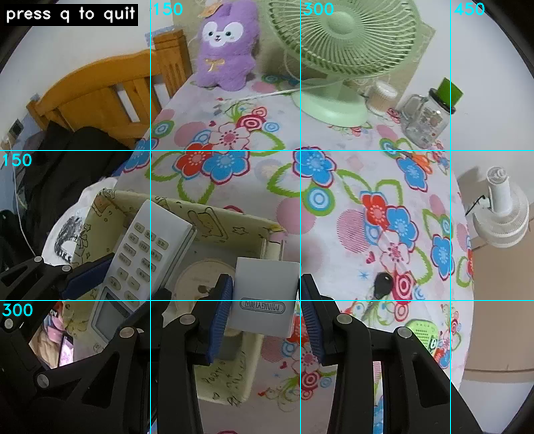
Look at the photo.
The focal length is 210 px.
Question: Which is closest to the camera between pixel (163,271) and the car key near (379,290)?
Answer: Pixel (163,271)

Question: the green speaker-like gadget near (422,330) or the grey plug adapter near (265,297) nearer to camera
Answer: The grey plug adapter

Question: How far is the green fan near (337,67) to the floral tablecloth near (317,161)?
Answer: Approximately 16.0 cm

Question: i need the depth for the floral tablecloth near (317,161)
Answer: Approximately 31.3 cm

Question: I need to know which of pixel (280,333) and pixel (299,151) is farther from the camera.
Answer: Pixel (299,151)

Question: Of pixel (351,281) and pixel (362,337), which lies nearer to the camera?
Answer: Pixel (362,337)

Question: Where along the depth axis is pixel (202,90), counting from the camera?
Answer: Approximately 37.8 cm

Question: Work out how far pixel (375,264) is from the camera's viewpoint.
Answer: Approximately 25.6 cm

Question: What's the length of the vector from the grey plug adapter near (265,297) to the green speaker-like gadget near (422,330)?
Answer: Approximately 28.6 cm

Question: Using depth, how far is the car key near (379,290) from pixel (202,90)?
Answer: Approximately 52.0 cm

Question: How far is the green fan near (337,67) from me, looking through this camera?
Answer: Approximately 22.1 cm

